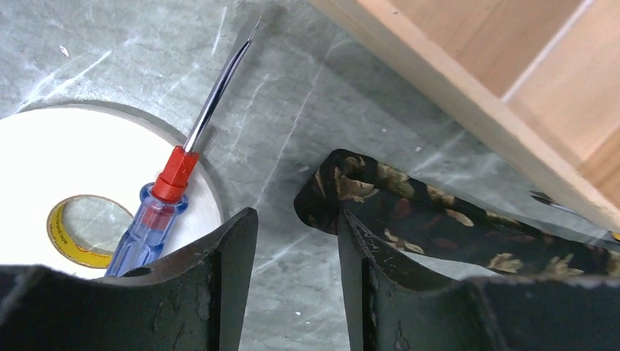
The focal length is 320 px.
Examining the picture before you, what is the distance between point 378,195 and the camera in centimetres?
16.5

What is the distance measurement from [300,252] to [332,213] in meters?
0.037

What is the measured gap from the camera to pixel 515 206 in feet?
0.636

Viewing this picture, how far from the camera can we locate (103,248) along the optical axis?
0.166 m

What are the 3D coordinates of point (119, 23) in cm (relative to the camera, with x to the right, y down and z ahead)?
(-7.8, -6.3, 12.9)

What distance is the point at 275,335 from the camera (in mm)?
206

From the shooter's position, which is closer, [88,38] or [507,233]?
[88,38]

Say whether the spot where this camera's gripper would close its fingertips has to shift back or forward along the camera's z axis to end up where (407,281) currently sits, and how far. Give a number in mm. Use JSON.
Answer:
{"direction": "back", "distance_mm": 82}

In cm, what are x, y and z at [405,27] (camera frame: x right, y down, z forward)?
(3.0, -4.7, 9.8)

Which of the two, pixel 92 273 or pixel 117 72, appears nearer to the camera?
pixel 117 72

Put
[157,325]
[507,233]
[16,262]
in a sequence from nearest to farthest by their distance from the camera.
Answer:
[157,325], [16,262], [507,233]

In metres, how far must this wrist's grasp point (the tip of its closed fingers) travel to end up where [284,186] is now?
0.023

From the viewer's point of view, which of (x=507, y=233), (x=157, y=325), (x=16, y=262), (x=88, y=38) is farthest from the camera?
(x=507, y=233)

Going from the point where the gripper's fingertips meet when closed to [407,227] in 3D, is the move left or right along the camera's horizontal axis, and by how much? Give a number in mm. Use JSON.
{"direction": "right", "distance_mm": 60}

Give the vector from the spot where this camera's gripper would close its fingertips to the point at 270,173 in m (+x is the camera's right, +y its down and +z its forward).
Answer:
(-0.014, -0.019, 0.014)

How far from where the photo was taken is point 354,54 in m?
0.146

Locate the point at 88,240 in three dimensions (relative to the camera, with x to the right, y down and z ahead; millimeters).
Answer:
(-115, 33, 163)

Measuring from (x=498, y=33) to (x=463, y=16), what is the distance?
2.0cm

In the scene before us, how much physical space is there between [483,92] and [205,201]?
127 millimetres

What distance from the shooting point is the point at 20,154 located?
0.134 meters

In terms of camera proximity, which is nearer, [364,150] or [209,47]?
[209,47]

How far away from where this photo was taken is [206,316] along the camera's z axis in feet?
0.256

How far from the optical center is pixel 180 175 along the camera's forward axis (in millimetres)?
131

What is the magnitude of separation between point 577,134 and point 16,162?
28.1 centimetres

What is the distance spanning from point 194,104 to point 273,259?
96 millimetres

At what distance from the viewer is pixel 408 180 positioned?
172 mm

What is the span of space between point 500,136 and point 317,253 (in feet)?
0.367
